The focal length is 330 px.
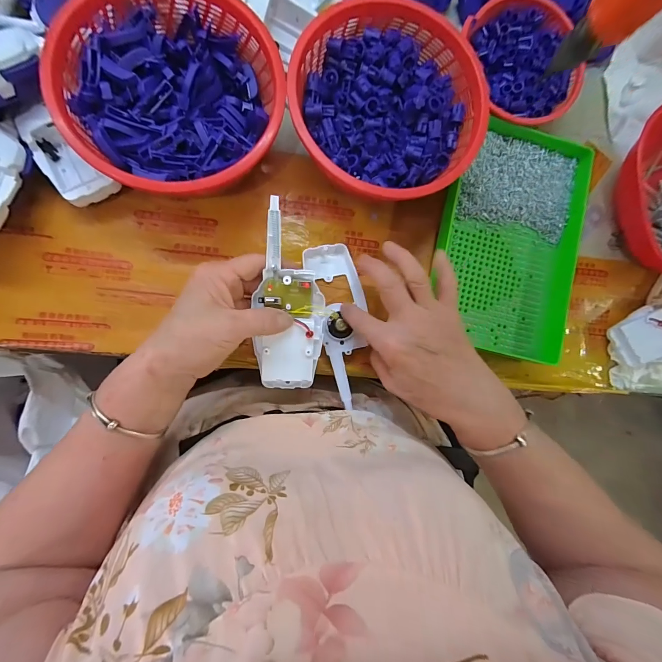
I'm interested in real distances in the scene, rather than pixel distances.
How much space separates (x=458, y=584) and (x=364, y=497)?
0.066 m

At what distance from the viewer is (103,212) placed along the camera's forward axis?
330 millimetres

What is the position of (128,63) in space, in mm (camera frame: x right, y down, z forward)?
(-172, -227, 282)

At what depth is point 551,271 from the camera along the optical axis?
14.63 inches

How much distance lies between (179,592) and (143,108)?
0.351 meters

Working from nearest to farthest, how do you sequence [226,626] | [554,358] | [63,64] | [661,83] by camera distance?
1. [226,626]
2. [63,64]
3. [554,358]
4. [661,83]

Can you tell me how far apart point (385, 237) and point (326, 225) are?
6.6cm

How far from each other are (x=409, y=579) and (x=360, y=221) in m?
0.314

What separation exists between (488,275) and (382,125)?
192 millimetres

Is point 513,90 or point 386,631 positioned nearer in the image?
point 386,631

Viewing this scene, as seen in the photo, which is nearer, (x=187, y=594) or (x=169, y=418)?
(x=187, y=594)

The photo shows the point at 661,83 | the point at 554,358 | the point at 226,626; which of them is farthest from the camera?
the point at 661,83

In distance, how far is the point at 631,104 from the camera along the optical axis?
1.313 ft

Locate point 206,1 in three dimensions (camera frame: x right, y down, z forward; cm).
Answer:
(-10.8, -28.6, 28.7)

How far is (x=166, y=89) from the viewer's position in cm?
28.8

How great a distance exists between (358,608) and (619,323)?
417 millimetres

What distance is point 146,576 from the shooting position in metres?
0.173

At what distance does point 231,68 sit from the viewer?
1.009ft

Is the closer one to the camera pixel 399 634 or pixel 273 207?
pixel 399 634

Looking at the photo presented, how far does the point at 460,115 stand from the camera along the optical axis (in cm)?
32.3

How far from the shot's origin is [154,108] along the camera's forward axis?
0.286 meters

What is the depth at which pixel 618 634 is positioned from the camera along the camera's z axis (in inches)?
7.23

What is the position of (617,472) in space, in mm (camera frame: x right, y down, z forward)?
(1121, 553, 1299)
